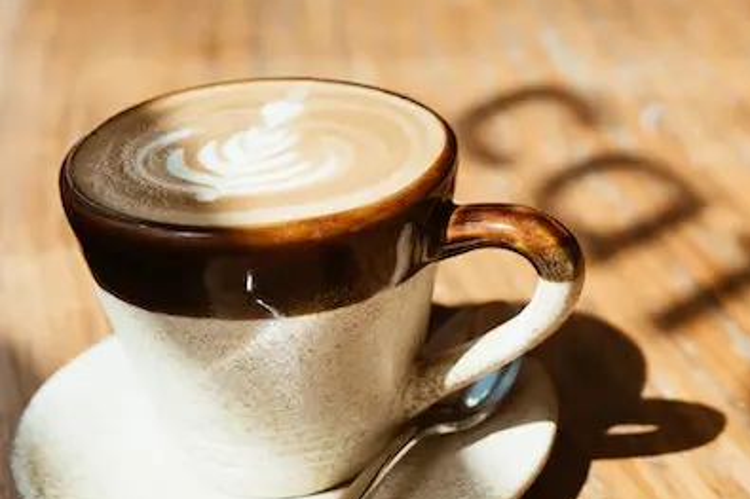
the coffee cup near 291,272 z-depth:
39.7cm
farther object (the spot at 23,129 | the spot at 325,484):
The spot at 23,129
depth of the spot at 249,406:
42.2cm
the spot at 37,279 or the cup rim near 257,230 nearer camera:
The cup rim near 257,230
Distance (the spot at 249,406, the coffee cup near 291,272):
4.2cm
